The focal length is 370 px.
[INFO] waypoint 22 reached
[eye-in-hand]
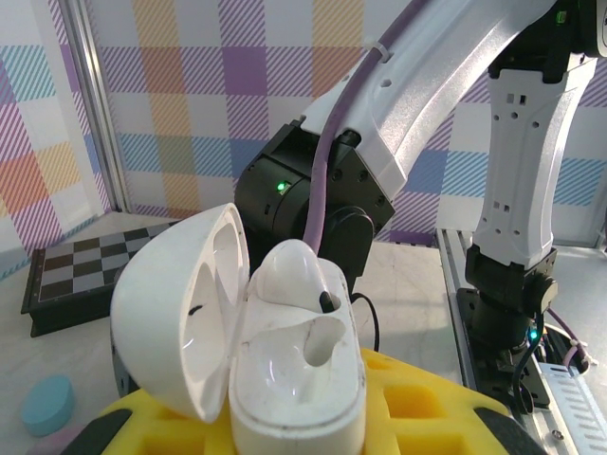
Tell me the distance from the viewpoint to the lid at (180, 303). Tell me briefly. That's 0.058 meters.
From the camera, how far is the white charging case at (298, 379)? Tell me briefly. I'd say 0.058 meters.
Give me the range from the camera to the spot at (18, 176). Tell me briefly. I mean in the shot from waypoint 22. 0.659 meters or so.
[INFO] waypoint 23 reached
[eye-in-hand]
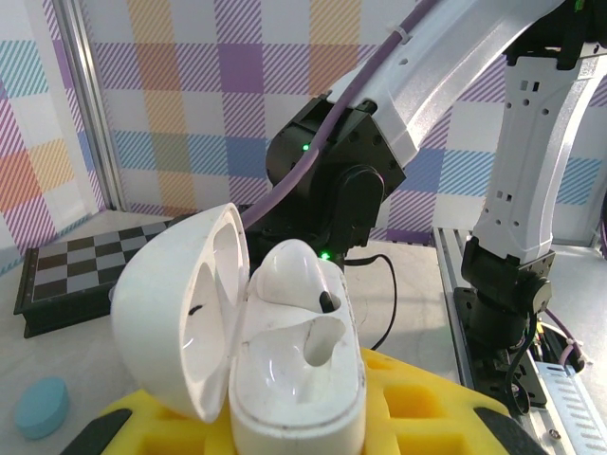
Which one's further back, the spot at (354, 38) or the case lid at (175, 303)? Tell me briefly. The spot at (354, 38) is deeper.
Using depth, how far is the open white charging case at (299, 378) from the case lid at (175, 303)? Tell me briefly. Straight line: 0.021 meters.
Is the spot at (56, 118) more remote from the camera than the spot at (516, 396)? Yes.
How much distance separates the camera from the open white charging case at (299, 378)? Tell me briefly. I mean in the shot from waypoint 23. 0.056 meters or so.
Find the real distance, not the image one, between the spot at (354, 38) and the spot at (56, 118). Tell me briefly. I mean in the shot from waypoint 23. 0.594 meters or so.
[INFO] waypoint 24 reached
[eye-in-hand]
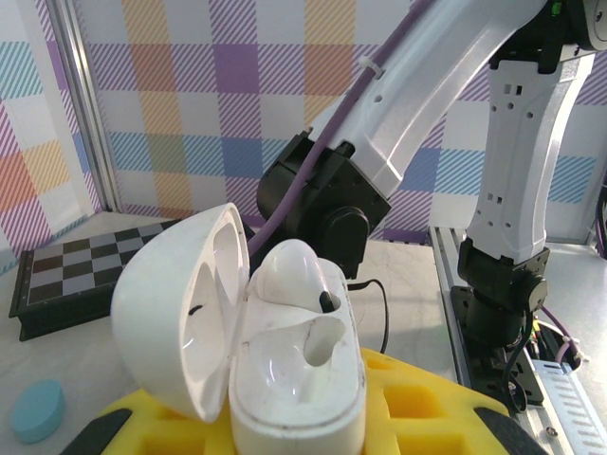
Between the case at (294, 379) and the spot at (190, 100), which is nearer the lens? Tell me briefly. Pretty sure it's the case at (294, 379).
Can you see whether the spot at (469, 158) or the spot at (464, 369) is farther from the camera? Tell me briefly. It's the spot at (469, 158).
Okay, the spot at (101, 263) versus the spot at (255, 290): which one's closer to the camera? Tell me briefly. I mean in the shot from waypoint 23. The spot at (255, 290) is the nearer one.
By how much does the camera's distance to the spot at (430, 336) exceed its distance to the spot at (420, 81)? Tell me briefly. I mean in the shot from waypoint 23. 0.266 meters, approximately.
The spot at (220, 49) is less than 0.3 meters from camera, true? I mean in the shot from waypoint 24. No.
